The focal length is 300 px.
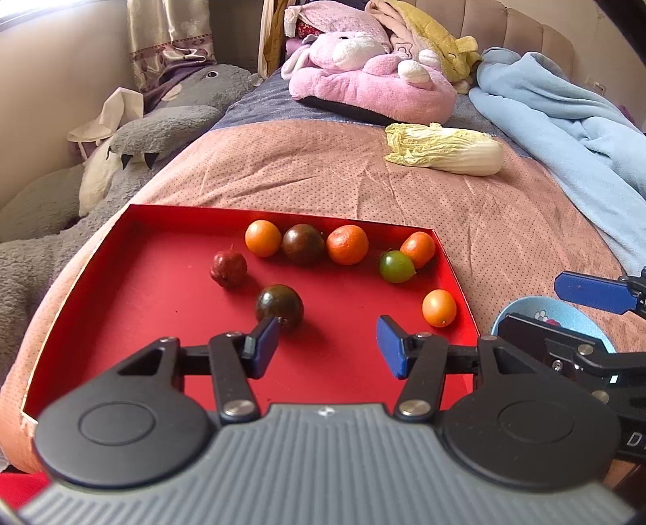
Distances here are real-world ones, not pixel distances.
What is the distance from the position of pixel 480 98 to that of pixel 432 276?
0.904 m

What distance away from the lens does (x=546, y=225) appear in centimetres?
37.0

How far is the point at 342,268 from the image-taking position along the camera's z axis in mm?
289

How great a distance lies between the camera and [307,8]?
0.948 m

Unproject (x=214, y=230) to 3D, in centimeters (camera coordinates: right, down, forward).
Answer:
(-11.7, -1.8, 29.5)

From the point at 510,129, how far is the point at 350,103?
1.519 ft

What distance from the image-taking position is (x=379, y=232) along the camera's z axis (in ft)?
1.011

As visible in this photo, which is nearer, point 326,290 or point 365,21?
point 326,290

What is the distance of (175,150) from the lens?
2.344 feet

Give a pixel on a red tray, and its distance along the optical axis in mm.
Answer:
(162, 323), 213 mm

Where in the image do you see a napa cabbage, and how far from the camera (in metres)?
[444,154], 0.440 metres

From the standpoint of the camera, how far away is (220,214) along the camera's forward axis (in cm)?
28.7

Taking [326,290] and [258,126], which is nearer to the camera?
[326,290]

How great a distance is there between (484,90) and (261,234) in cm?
114.0

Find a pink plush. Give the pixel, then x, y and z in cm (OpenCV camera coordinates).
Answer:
(372, 89), at (8.4, -30.3, 51.3)

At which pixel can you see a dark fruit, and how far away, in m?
(280,306), 0.211 m

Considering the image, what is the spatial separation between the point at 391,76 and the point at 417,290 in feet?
1.472

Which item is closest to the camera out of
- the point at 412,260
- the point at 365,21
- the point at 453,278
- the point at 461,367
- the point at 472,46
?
the point at 461,367

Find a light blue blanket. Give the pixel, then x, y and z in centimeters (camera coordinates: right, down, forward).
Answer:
[565, 133], at (52.3, -25.2, 47.0)

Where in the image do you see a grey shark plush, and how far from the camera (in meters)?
(162, 129), 0.666 meters

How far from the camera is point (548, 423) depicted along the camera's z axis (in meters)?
0.043

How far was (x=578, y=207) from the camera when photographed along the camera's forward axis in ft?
1.408

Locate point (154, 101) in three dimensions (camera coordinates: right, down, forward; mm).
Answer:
(-732, -616, 1001)
